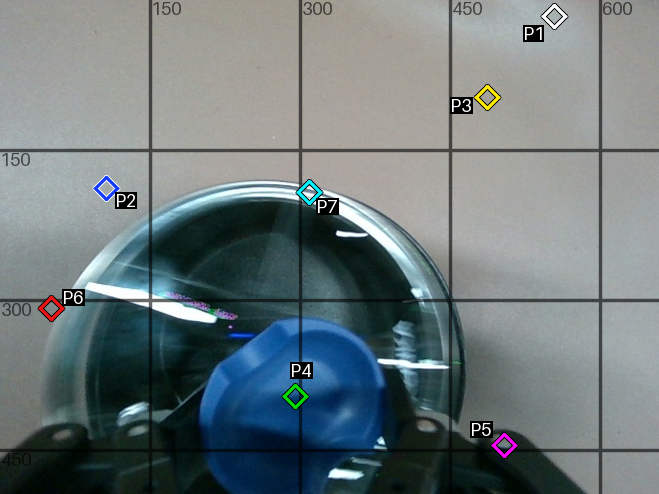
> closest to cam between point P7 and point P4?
point P4
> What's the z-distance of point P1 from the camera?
31.4 centimeters
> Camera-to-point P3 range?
29.9 centimeters
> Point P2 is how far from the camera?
24.8 centimeters
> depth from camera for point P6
23.9 centimeters
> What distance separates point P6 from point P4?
19.5 centimeters
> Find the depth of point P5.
10.2 centimeters
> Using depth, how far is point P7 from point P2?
14.0 centimeters
